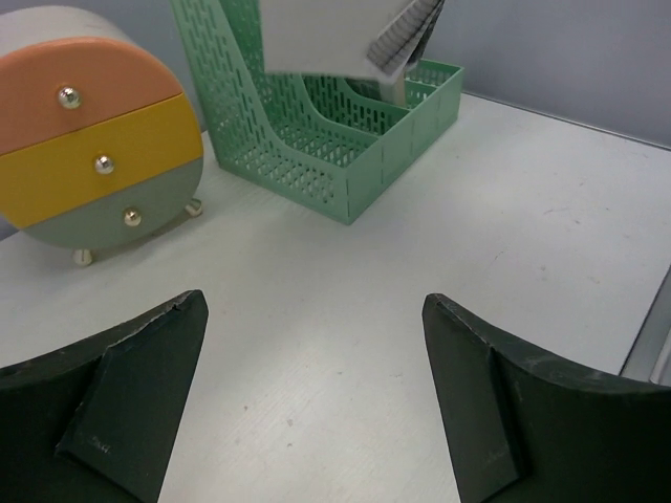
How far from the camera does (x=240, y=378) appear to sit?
407mm

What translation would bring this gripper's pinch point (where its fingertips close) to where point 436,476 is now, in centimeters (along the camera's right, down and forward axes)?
(9.5, 16.5, 18.6)

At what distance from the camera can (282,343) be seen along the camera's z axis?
0.431 m

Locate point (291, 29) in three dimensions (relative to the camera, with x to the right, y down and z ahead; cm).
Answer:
(-3.6, -23.0, 41.6)

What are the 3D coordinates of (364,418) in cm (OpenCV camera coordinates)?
(3.3, 14.8, 37.1)

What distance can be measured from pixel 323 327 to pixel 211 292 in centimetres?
14.3

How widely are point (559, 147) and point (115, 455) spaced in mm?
708

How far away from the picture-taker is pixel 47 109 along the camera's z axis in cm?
39.1

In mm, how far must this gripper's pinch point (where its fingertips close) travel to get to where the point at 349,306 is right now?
311

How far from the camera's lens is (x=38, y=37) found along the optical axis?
0.382 m

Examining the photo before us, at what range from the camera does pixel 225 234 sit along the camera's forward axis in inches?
21.70

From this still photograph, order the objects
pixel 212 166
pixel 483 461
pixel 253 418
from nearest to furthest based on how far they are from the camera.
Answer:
pixel 483 461, pixel 253 418, pixel 212 166

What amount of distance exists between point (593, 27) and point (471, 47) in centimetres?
20.6

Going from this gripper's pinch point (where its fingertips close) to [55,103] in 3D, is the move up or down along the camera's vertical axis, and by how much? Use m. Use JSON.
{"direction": "up", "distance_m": 0.163}

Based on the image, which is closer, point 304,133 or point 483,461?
point 483,461

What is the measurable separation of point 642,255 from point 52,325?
68.8cm

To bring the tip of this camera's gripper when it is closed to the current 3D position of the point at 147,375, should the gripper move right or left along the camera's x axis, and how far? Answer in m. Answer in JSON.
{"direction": "left", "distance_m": 0.040}

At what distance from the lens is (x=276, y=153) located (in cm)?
54.3

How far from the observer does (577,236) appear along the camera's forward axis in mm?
502

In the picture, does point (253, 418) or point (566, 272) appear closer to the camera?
point (253, 418)

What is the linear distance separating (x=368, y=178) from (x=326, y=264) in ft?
0.417

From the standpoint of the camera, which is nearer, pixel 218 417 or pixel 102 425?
pixel 102 425

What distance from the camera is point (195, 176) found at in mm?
527

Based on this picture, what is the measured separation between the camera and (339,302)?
1.515 feet

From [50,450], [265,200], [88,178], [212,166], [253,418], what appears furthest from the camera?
[212,166]

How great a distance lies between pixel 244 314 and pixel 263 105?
1.108 feet

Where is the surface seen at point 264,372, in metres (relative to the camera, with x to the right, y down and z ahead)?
(-0.063, 0.117, 0.410)
